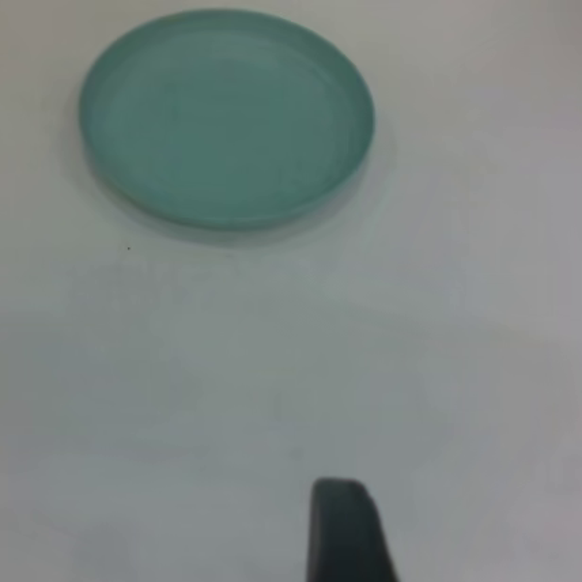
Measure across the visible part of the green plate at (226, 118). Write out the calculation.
Physical size ≈ 20.1 cm
Opposite edges: (80, 119), (373, 119)
Apparent size = 373 − 80 = 293 px
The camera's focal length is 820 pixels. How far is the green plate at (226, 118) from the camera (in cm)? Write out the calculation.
Distance from the camera = focal length × physical size ÷ apparent size = 820 × 20.1 ÷ 293 = 56.3 cm
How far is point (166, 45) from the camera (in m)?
0.616
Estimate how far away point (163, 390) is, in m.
0.482
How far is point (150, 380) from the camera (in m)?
0.485
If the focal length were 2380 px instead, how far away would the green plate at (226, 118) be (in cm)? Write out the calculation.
Distance from the camera = focal length × physical size ÷ apparent size = 2380 × 20.1 ÷ 293 = 163.3 cm
